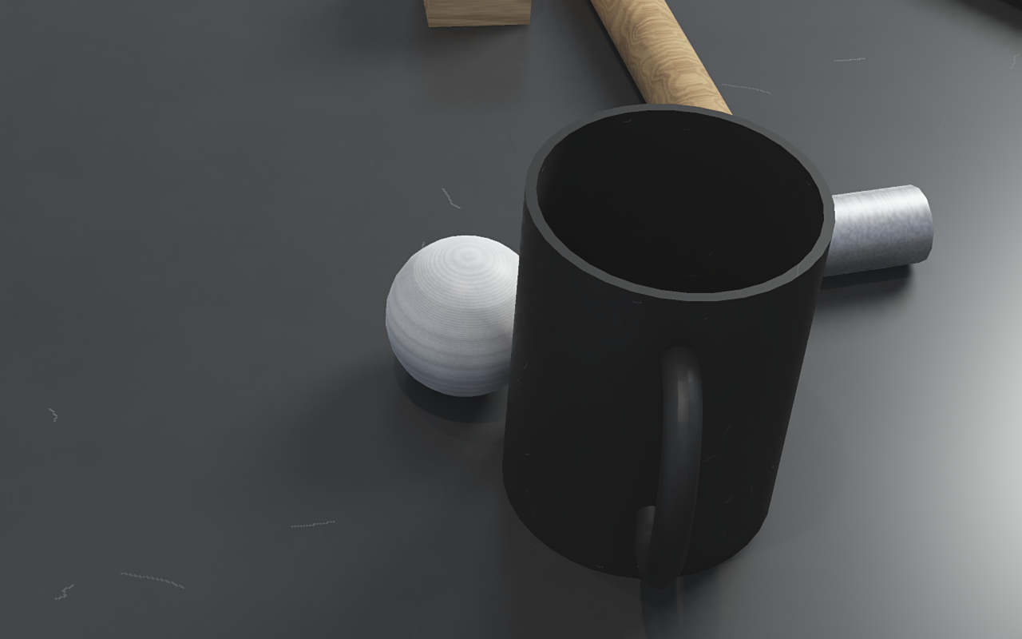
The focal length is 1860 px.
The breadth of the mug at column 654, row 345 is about 3.1 inches.
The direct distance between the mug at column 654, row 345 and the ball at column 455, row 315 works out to 3.7 inches.
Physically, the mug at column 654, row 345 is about 5.3 inches in length.
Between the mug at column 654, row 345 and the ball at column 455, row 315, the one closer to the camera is the mug.
